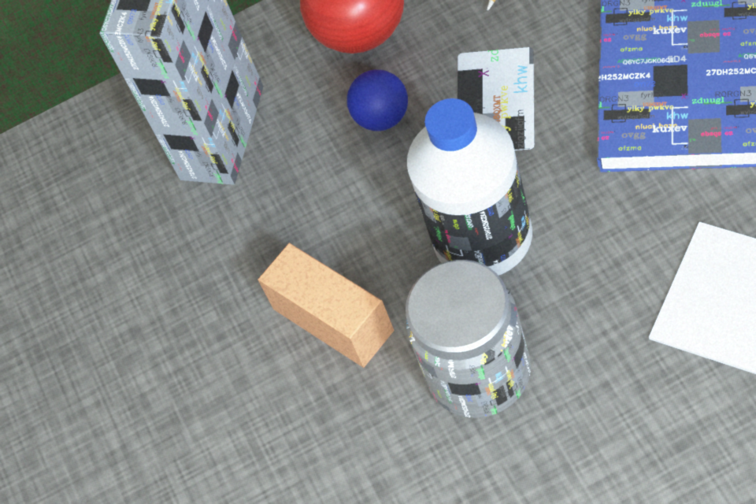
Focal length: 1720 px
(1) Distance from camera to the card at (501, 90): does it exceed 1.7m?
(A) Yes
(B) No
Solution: B
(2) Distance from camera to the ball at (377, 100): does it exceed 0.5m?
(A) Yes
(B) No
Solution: A
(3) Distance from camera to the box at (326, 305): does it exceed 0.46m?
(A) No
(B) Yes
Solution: B
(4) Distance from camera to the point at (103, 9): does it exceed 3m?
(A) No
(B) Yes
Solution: A
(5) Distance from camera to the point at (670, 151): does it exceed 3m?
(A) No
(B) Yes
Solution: A
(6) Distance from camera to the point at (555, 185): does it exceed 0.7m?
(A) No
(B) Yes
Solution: B
